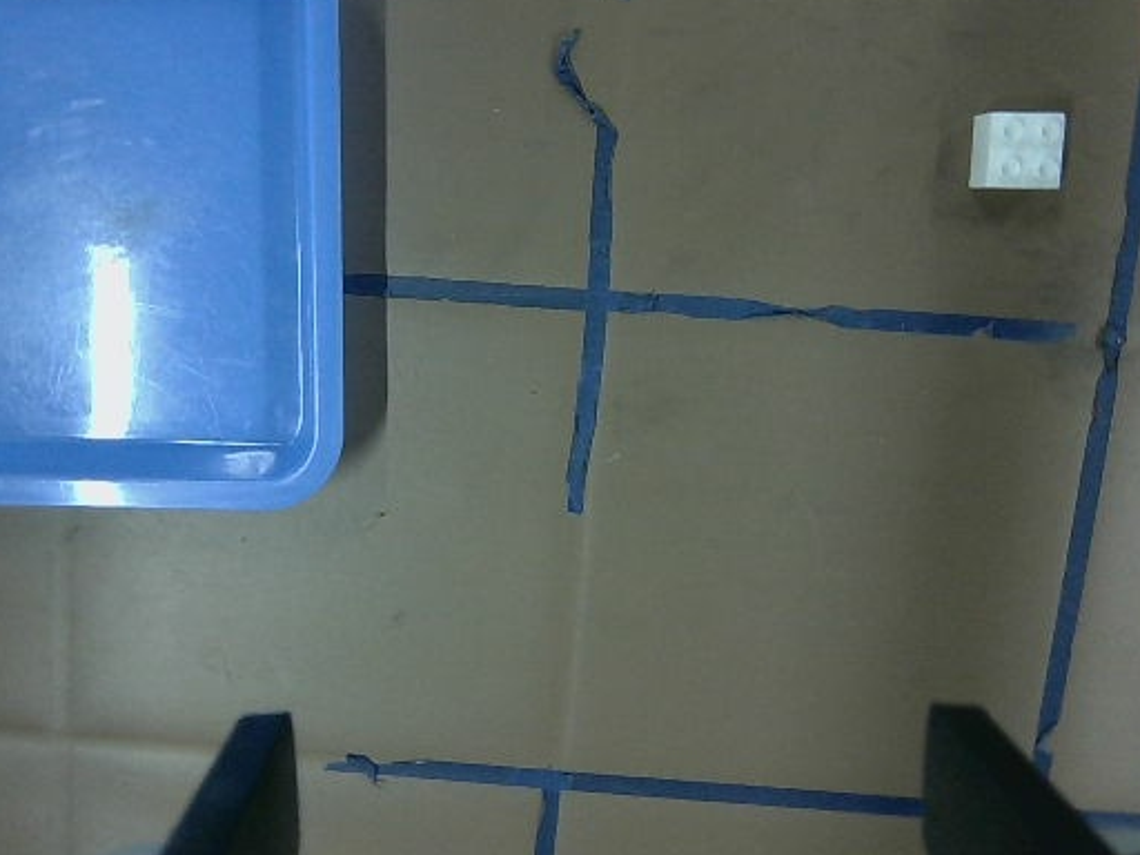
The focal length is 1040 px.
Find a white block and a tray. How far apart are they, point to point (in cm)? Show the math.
White block: at (1016, 145), depth: about 44.1 cm
Tray: at (74, 85), depth: about 46.6 cm
Gap in the image plane: about 41.3 cm
Depth gap = 46.6 - 44.1 = 2.5 cm
Total distance = sqrt(gap in the image plane^2 + depth gap^2) = sqrt(41.3^2 + 2.5^2) = 41.4 cm
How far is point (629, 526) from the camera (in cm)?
49.2
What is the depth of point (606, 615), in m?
0.499
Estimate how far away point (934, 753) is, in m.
0.142
